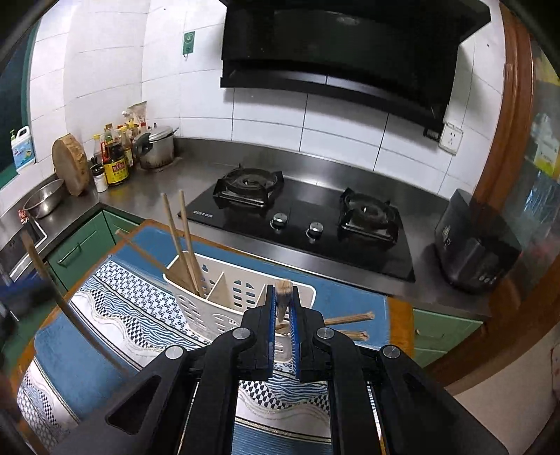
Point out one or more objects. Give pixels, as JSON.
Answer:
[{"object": "white holder", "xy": [224, 300]}]

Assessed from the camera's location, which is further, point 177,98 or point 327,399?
point 177,98

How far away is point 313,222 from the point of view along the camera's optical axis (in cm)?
67.9

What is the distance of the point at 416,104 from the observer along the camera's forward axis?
0.557m

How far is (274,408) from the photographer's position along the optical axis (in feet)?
0.817

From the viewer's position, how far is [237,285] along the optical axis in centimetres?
30.3

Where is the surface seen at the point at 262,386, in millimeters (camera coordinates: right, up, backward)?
(-26, -230, -276)

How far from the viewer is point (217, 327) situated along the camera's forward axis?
0.916 ft

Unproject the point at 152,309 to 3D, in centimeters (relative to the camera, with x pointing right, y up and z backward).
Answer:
(-24.8, -14.0, -35.5)

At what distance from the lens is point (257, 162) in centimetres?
93.6

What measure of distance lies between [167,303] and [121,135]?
34.12 inches

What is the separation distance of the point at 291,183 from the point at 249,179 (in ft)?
0.640

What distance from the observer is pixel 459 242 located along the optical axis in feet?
1.534

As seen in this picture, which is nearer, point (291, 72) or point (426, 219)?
point (291, 72)

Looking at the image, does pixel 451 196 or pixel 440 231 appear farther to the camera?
pixel 451 196

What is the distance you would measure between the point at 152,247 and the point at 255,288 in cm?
35.5

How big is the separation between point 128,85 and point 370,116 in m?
1.253

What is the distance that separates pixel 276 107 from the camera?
0.785 meters
